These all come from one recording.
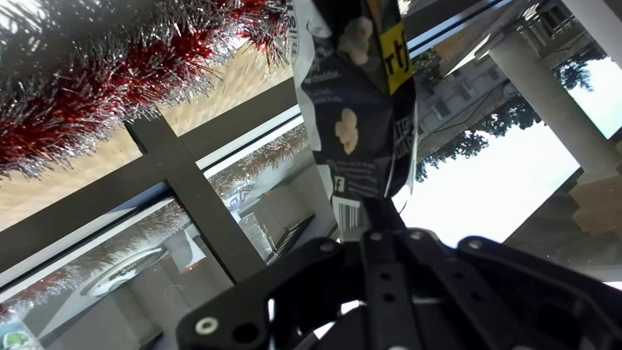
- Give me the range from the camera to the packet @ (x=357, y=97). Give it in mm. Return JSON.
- {"value_mm": 143}
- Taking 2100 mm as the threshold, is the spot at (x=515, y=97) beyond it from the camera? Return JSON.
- {"value": true}
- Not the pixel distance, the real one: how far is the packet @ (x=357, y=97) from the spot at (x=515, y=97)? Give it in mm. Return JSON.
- {"value_mm": 3921}
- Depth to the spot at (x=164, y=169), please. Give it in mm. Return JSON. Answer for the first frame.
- {"value_mm": 516}
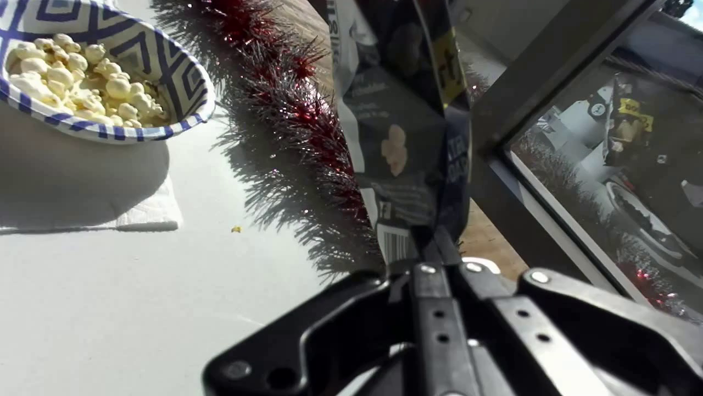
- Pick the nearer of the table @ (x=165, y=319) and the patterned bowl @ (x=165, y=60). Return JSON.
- {"value": "table"}
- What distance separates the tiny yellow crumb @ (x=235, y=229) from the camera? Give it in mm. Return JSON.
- {"value_mm": 290}
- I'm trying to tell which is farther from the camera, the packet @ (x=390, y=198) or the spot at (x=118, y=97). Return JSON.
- {"value": "spot at (x=118, y=97)"}
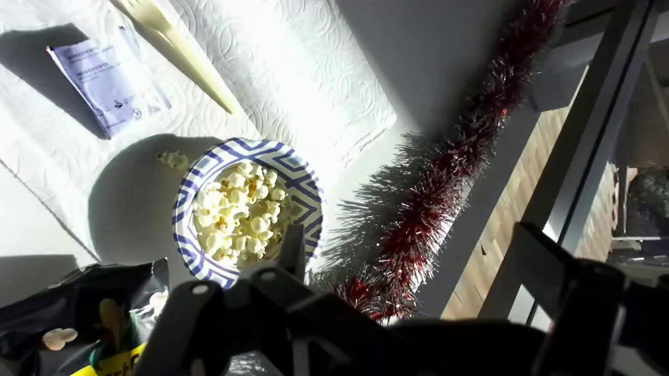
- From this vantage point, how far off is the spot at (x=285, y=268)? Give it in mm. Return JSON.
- {"value_mm": 123}
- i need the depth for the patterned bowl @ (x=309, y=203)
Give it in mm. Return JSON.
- {"value_mm": 386}
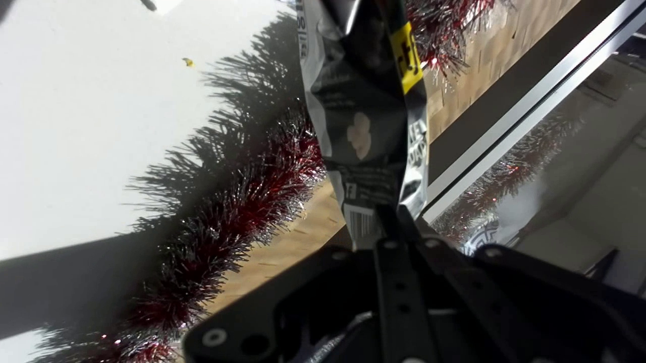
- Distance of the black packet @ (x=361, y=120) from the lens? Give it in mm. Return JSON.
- {"value_mm": 147}
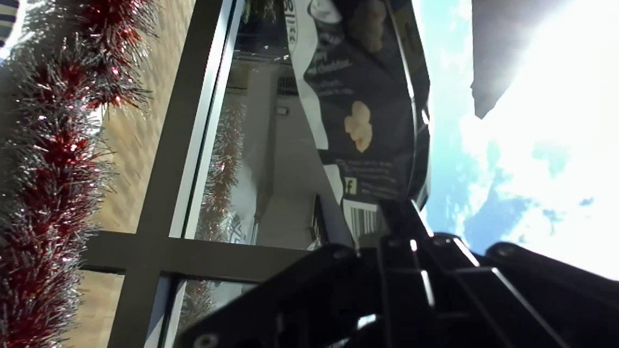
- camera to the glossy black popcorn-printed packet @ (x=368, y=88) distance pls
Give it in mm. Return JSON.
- {"value_mm": 143}
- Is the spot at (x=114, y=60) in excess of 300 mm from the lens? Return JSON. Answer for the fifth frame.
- {"value": true}
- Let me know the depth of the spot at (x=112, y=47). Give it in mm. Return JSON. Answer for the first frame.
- {"value_mm": 296}
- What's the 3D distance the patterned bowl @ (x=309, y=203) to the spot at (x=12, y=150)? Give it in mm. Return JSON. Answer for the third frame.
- {"value_mm": 237}
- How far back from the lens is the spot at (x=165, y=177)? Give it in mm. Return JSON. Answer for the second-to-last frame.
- {"value_mm": 327}
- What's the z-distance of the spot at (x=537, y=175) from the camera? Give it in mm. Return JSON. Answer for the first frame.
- {"value_mm": 3293}
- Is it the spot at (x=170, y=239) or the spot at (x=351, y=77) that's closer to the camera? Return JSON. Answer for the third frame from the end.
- {"value": "spot at (x=170, y=239)"}
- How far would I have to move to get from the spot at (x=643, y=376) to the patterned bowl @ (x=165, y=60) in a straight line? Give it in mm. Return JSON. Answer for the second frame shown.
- {"value_mm": 355}
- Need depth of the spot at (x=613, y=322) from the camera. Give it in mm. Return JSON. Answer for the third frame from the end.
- {"value_mm": 87}
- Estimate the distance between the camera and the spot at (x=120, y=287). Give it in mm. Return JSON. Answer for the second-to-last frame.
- {"value_mm": 385}
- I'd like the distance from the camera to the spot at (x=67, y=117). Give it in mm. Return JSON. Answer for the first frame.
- {"value_mm": 299}
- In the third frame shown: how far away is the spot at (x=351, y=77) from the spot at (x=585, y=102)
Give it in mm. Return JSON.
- {"value_mm": 580}
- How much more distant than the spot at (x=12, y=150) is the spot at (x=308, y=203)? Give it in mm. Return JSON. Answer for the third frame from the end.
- {"value_mm": 111}
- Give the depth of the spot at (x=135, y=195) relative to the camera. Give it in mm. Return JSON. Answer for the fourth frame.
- {"value_mm": 322}
